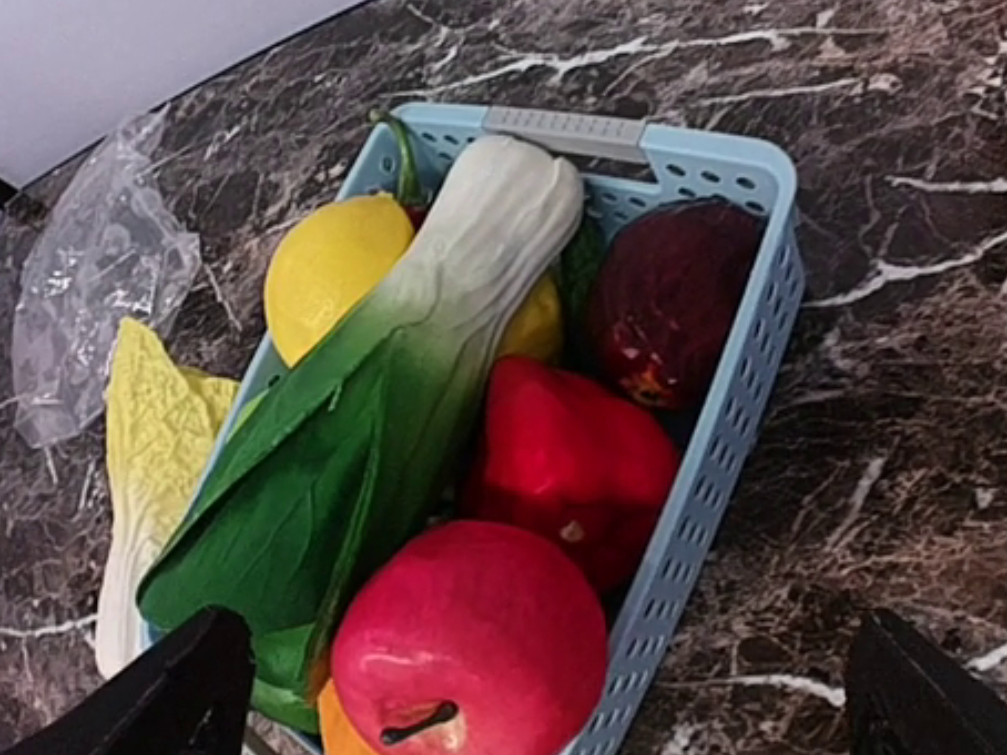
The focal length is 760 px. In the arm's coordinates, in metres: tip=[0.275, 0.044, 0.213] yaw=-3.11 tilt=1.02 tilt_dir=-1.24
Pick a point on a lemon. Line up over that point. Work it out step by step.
Lemon: pixel (331, 260)
Where the gripper would land: (786, 647)
Error right in the image ~ -0.141 m
Error up in the image ~ 0.149 m
Image right, in the arm's axes = (cos(yaw), sin(yaw)) = (cos(-3.11), sin(-3.11)) = (-1.000, -0.032)
Image up, in the arm's axes = (-sin(yaw), cos(yaw)) = (0.032, -1.000)
Move = error right * image right + error up * image up = -0.141 * (-1.000, -0.032) + 0.149 * (0.032, -1.000) = (0.146, -0.144) m
Goal = tip + move = (0.275, 0.044) + (0.146, -0.144) = (0.421, -0.100) m
Distance to move = sqrt(0.146**2 + (-0.144)**2) = 0.205 m
Lined up already (within 0.02 m)? 0.205 >= 0.02, so no
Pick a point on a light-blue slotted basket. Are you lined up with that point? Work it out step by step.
Light-blue slotted basket: pixel (746, 172)
Where the gripper would land: (786, 647)
Error right in the image ~ 0.018 m (measured parallel to the ground, though from here the point appears left of the landing spot)
Error up in the image ~ 0.161 m
Image right, in the arm's axes = (cos(yaw), sin(yaw)) = (cos(-3.11), sin(-3.11)) = (-1.000, -0.032)
Image up, in the arm's axes = (-sin(yaw), cos(yaw)) = (0.032, -1.000)
Move = error right * image right + error up * image up = 0.018 * (-1.000, -0.032) + 0.161 * (0.032, -1.000) = (-0.013, -0.162) m
Goal = tip + move = (0.275, 0.044) + (-0.013, -0.162) = (0.262, -0.118) m
Distance to move = sqrt((-0.013)**2 + (-0.162)**2) = 0.163 m
Lined up (within 0.02 m)? 0.163 >= 0.02, so no
